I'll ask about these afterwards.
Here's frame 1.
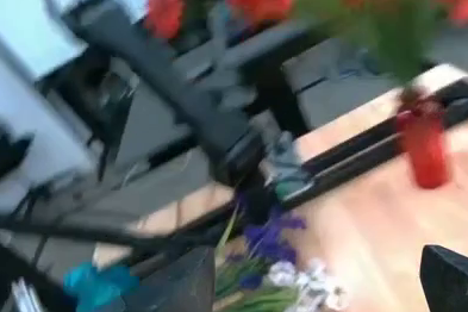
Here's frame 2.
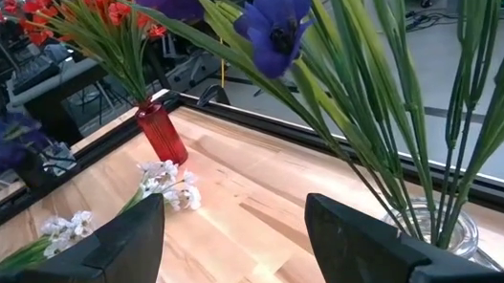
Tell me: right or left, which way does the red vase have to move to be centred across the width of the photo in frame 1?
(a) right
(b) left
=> b
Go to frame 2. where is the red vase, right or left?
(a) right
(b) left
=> b
